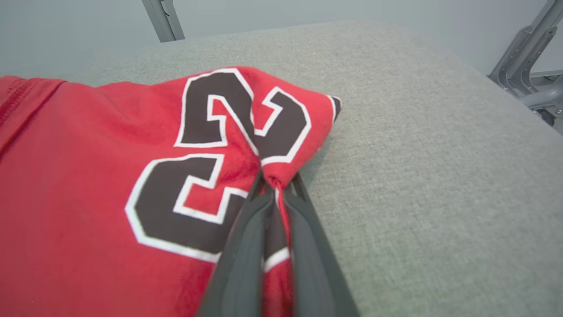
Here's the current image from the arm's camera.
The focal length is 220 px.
From the camera's point of view, is the spot at pixel <360, 114> or the spot at pixel <474, 173> farther away?
A) the spot at pixel <360, 114>
B) the spot at pixel <474, 173>
A) the spot at pixel <360, 114>
Which is nearer to us in this shot, the spot at pixel <343, 155> or the spot at pixel <440, 97>?
A) the spot at pixel <343, 155>
B) the spot at pixel <440, 97>
A) the spot at pixel <343, 155>
Tell me if the spot at pixel <354, 23> is beyond 200 millimeters from the camera.
A) Yes
B) No
A) Yes
Which is the more distant of the spot at pixel <514, 38> and the spot at pixel <359, 299>?
A) the spot at pixel <514, 38>
B) the spot at pixel <359, 299>
A) the spot at pixel <514, 38>
distance from the spot at pixel <514, 38> to the spot at pixel <440, 97>?
A) 256 millimeters
B) 434 millimeters
C) 151 millimeters
D) 736 millimeters
D) 736 millimeters
